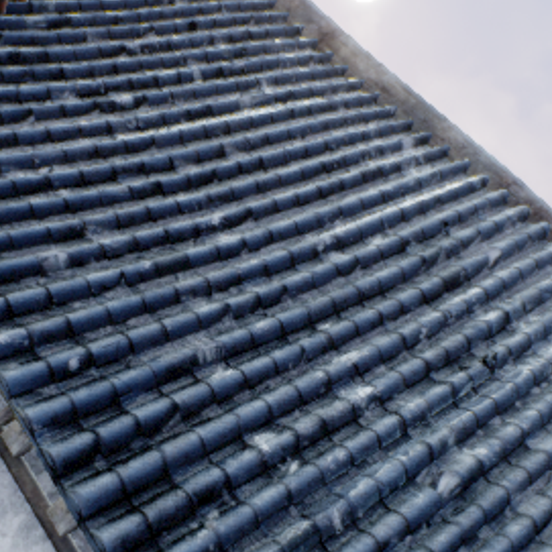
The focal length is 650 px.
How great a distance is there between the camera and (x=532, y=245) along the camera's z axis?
472 cm

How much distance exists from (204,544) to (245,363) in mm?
970

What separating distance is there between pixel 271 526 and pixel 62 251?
164 cm

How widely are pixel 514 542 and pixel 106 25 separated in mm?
4241

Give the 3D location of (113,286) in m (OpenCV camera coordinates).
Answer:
(-0.80, 0.06, 3.14)

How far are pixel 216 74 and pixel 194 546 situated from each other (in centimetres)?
353

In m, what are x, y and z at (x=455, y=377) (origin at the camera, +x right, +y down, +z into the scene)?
(0.95, 0.56, 3.55)

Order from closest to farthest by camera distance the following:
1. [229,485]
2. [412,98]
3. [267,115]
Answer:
[229,485], [267,115], [412,98]

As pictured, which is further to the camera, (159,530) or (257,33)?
(257,33)

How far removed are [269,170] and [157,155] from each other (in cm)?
76

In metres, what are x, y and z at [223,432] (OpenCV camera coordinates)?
(-0.23, 0.69, 2.75)

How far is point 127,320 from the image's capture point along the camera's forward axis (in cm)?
305

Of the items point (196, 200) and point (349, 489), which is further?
point (196, 200)

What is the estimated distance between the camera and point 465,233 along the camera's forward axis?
4.47 meters

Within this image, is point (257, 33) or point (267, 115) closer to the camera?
point (267, 115)

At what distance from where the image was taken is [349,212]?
14.0 feet

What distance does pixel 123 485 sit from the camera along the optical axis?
2391 mm

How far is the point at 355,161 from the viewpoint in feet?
15.4

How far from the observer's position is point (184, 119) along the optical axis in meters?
4.37

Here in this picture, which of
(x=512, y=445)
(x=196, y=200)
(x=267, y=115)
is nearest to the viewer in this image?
(x=512, y=445)

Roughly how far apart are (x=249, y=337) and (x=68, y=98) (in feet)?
6.56

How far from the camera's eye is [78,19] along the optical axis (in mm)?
4726

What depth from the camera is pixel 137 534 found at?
7.48 feet
